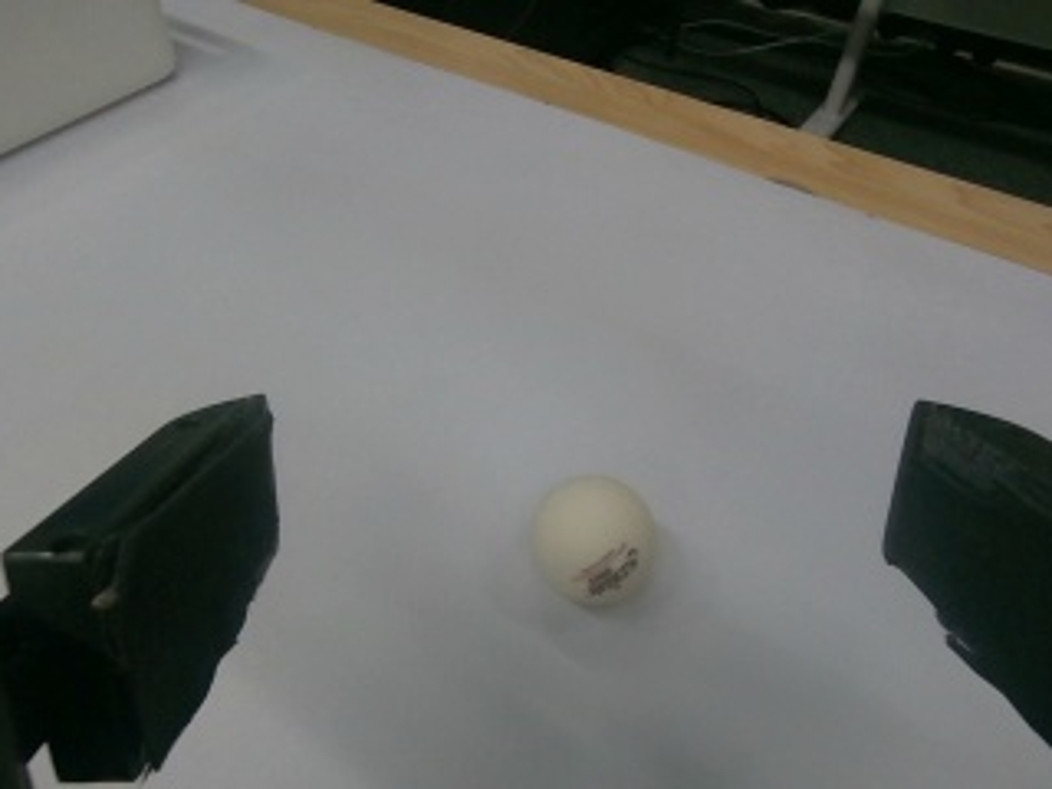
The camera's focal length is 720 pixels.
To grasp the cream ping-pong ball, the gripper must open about 1.5 inches.
